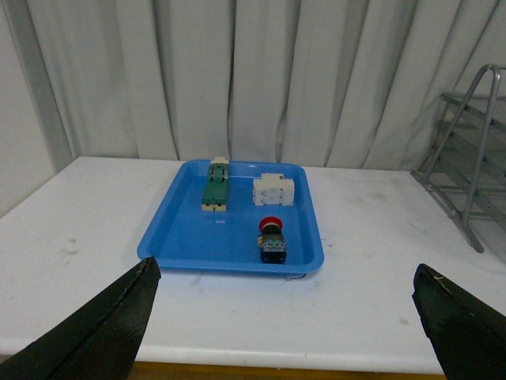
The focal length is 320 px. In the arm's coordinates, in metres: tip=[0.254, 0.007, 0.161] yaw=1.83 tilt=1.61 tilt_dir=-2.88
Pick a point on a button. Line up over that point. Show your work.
Button: pixel (273, 238)
Going straight down, the gripper lands: below the image
Gap right in the image ≈ 0.029 m
Gap up in the image ≈ 0.300 m
Image right, in the arm's axes = (cos(yaw), sin(yaw)) = (cos(1.83), sin(1.83)) = (-0.256, 0.967)
Image up, in the arm's axes = (-sin(yaw), cos(yaw)) = (-0.967, -0.256)
Move = gap right × image right + gap up × image up = 0.029 × (-0.256, 0.967) + 0.300 × (-0.967, -0.256) = (-0.298, -0.049) m
Goal = tip + move = (0.254, 0.007) + (-0.298, -0.049) = (-0.044, -0.042) m
Length of the move = √((-0.298)² + (-0.049)²) = 0.302 m
Lined up before moving (within 0.02 m)? 0.302 ≥ 0.02, so no
